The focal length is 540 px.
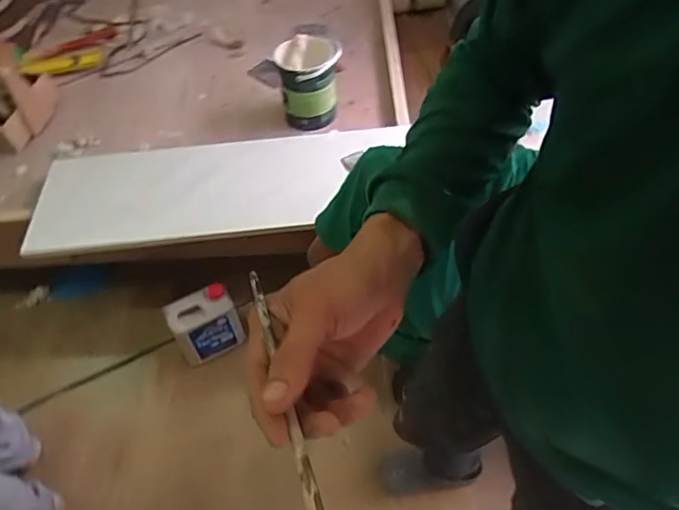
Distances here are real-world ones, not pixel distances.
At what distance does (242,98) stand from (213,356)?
0.849 meters

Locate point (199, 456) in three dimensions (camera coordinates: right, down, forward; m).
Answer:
(-0.367, 0.526, 1.412)

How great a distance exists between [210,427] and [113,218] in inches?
25.02

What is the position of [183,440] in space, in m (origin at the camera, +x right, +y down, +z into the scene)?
(-0.426, 0.506, 1.469)

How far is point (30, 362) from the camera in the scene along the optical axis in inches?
60.88

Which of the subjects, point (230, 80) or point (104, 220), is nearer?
point (104, 220)

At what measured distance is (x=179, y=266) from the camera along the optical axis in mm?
1806

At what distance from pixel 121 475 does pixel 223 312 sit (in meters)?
0.490

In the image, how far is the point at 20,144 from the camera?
5.514ft

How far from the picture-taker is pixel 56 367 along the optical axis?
5.172 ft

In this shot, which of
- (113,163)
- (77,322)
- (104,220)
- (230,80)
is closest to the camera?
(104,220)

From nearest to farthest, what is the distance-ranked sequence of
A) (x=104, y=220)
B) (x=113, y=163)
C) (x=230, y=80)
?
(x=104, y=220) → (x=113, y=163) → (x=230, y=80)

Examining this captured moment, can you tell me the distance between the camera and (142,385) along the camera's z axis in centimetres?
160.7

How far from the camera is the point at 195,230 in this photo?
1.379m

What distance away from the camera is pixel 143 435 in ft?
4.909

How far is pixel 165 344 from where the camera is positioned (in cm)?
165.8

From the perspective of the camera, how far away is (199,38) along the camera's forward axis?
2.038 metres

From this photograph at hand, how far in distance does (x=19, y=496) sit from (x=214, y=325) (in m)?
0.586

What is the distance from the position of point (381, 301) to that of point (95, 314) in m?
1.587

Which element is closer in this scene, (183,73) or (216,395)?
(216,395)

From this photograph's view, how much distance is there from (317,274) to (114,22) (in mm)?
2204

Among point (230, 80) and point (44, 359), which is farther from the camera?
point (230, 80)

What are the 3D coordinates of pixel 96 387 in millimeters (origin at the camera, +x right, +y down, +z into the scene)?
(-710, 387, 1579)
